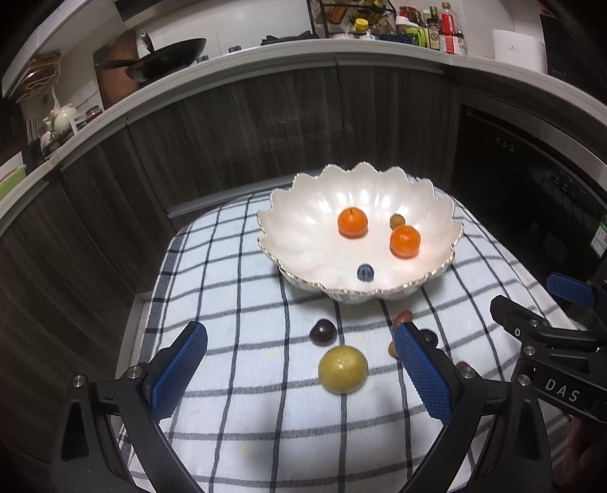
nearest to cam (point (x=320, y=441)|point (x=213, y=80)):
Point (x=320, y=441).
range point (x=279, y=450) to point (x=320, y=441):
4.0 cm.
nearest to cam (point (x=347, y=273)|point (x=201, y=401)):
Point (x=201, y=401).
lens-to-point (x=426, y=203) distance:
33.1 cm.
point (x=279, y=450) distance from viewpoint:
16.5 cm.
